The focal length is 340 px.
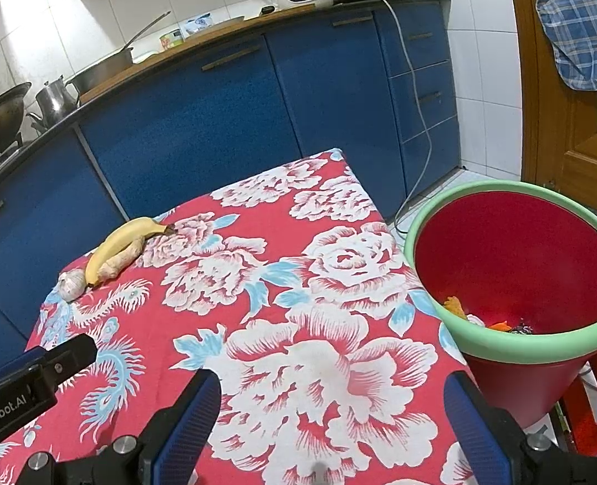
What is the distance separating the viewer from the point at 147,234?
19.11 inches

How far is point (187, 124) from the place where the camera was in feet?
2.293

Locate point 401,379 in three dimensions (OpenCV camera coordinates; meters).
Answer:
(0.066, 0.088, 0.198)

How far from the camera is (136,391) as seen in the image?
0.261 m

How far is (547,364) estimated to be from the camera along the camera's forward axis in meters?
0.184

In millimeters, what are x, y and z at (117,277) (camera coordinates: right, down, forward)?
(-261, 43, 439)

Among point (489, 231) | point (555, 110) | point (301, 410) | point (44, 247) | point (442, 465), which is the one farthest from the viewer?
point (555, 110)

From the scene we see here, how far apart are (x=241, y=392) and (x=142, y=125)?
620 mm

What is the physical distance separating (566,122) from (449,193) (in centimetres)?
96.7

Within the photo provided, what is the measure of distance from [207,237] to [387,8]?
3.015 ft

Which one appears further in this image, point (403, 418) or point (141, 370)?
point (141, 370)

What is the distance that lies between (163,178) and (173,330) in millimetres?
497

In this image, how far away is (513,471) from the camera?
53mm

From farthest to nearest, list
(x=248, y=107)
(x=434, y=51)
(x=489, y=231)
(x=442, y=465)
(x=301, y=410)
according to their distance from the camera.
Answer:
1. (x=434, y=51)
2. (x=248, y=107)
3. (x=489, y=231)
4. (x=301, y=410)
5. (x=442, y=465)

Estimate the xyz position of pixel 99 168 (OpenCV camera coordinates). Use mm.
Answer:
(-420, -165, 619)

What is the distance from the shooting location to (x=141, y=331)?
325 millimetres

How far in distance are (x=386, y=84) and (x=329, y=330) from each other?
954 mm

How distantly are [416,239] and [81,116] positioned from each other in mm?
656

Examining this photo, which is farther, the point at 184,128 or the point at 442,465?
the point at 184,128

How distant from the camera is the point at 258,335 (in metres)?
0.270

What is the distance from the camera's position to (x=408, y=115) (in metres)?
1.080

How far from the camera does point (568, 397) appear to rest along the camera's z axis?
0.339m

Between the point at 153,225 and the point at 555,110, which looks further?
the point at 555,110
